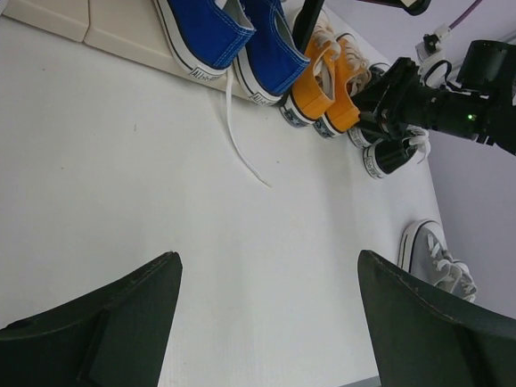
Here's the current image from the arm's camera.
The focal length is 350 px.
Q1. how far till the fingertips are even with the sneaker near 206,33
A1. I'd say 26.5 cm.

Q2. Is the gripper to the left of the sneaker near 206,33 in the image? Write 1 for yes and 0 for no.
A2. 0

